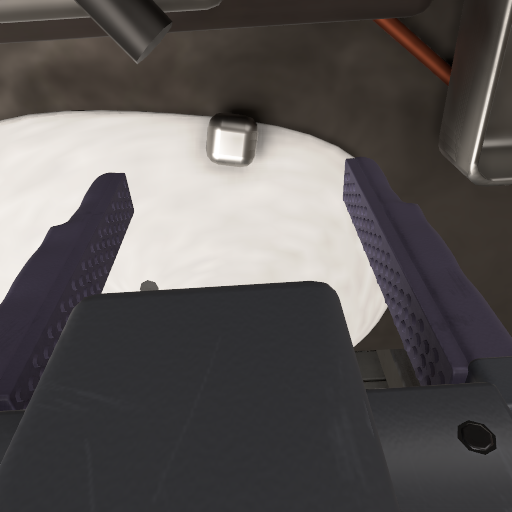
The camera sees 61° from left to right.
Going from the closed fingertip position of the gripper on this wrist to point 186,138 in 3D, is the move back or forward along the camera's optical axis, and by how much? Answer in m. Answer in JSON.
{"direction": "forward", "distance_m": 0.084}

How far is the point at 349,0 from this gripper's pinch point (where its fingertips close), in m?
0.083

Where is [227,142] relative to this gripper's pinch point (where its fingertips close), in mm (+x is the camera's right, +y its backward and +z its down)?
(-8, -68, -34)

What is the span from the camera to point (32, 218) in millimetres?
270

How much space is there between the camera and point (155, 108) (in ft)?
0.810

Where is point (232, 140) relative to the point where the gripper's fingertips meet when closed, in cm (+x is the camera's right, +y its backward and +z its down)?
(-0.5, -6.8, -3.5)

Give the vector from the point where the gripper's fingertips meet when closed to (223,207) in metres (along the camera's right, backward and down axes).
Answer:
(-0.013, -0.103, -0.003)

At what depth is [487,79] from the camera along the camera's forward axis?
0.194 metres

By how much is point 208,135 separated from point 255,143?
0.085ft

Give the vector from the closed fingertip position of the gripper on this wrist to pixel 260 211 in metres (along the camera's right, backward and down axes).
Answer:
(0.010, -0.106, -0.001)

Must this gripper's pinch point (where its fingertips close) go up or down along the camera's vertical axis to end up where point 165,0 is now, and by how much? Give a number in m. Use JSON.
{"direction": "up", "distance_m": 0.055}

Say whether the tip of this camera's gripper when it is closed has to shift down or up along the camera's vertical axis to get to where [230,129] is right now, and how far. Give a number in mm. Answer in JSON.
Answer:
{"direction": "up", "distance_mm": 40}

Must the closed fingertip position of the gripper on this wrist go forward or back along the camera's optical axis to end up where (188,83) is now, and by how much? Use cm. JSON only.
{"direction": "forward", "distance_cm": 7.3}

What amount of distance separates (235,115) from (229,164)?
2.6 centimetres

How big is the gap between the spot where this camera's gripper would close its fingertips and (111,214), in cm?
4.8

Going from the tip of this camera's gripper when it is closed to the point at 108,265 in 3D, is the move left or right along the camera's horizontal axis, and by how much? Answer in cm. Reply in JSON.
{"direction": "left", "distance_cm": 3.9}

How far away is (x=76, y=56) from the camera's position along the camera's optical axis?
0.756 feet

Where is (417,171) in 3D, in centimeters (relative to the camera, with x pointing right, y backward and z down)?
(10.1, -27.4, -5.3)

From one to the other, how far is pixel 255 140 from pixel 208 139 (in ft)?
0.084

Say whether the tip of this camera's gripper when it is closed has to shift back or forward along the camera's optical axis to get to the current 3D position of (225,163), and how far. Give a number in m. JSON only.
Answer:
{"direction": "forward", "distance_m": 0.076}
